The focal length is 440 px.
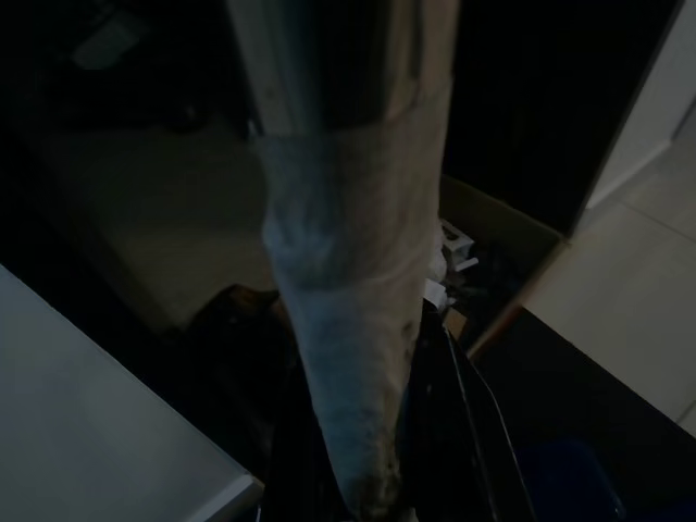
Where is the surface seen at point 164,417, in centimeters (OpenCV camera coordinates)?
(-19.2, 15.9, 45.3)

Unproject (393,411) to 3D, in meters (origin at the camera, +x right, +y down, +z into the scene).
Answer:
(0.006, 0.020, 0.061)

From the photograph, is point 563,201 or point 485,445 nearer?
point 485,445

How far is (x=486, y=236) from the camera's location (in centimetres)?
82.5

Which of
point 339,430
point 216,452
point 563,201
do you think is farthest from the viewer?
point 563,201

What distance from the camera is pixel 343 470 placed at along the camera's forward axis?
63 mm

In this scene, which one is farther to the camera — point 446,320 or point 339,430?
point 446,320

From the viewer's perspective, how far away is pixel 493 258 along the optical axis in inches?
31.50

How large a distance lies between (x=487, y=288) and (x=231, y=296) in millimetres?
487

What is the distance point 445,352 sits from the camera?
7.5cm

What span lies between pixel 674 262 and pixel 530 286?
0.360 metres

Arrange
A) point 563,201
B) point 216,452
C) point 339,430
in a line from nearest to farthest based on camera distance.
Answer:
point 339,430 → point 216,452 → point 563,201

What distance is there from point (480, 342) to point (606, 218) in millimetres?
507

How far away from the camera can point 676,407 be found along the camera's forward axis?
26.84 inches

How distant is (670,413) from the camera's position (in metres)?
0.677

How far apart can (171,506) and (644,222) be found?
3.258ft

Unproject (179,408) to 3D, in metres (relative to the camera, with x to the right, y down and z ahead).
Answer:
(-0.177, 0.150, 0.456)

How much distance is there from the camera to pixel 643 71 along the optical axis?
60.8cm

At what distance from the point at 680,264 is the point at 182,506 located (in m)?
0.957

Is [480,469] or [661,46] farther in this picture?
[661,46]

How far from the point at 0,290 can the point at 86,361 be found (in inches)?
3.85

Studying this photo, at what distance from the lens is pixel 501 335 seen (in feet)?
2.566

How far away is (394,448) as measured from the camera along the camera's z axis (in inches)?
2.50
